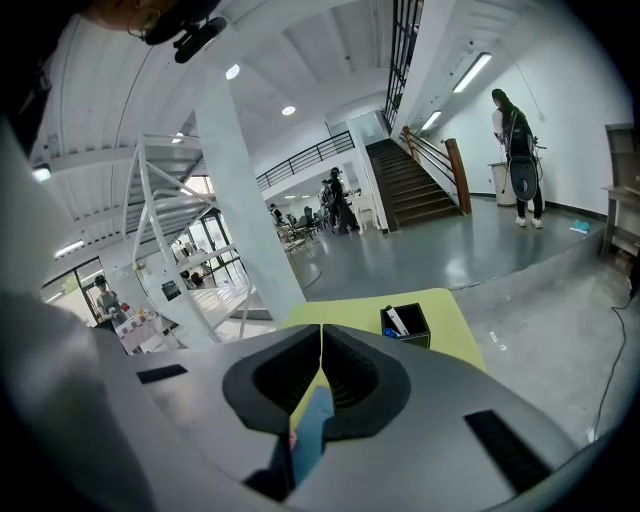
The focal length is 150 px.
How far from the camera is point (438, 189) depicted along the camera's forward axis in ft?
8.451

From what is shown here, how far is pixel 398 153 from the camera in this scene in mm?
3985

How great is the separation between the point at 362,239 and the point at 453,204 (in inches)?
74.84

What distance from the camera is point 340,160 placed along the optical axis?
16.557 feet

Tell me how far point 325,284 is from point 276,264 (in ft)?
2.336

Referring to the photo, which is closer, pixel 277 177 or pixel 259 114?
pixel 259 114

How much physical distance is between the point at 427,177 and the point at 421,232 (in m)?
1.921

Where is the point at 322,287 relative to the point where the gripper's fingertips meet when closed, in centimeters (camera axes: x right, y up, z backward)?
(1.8, -35.3, -149.3)

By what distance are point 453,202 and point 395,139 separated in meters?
3.722

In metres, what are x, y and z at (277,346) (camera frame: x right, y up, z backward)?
(-0.023, -0.051, -0.070)

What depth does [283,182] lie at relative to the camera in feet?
18.642

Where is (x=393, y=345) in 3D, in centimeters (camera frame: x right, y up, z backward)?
(3.8, -5.1, -6.8)

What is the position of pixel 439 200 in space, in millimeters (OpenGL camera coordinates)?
(2229, 933, -2359)

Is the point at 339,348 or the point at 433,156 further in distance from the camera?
the point at 433,156

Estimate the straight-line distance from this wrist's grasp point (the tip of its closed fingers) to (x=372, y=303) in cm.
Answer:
46.1

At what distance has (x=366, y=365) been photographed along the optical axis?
6.1 cm

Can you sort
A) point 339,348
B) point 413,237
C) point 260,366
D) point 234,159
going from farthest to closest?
1. point 413,237
2. point 234,159
3. point 339,348
4. point 260,366

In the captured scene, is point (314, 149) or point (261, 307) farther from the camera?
point (314, 149)

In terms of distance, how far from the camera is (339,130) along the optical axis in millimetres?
4818

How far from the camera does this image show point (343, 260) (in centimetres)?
210.9

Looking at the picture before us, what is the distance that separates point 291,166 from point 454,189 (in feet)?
17.787

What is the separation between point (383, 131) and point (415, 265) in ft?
19.072

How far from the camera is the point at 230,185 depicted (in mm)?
860

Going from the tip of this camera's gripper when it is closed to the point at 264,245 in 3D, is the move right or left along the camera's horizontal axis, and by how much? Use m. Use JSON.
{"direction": "left", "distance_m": 0.400}

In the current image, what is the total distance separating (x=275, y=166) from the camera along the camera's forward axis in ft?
18.305

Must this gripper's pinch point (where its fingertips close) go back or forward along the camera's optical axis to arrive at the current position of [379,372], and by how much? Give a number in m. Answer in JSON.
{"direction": "back", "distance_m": 0.055}

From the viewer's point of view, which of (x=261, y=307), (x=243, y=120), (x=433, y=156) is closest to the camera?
(x=261, y=307)
